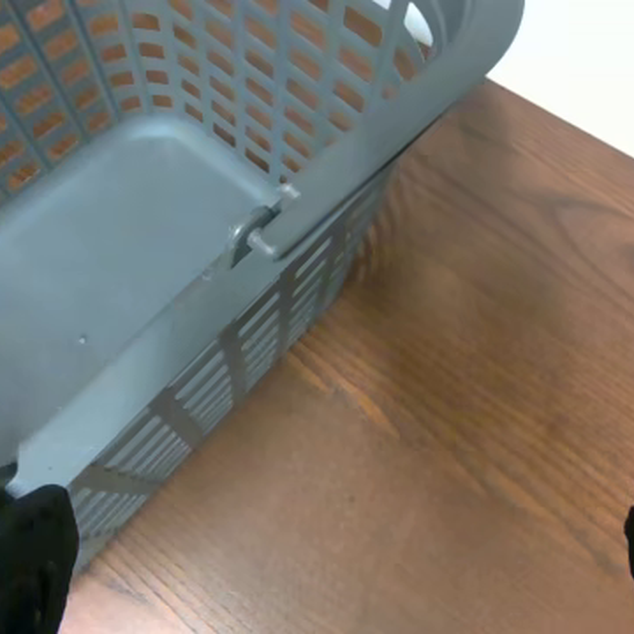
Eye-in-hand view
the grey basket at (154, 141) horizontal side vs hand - Left
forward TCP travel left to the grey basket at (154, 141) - 0.414 m
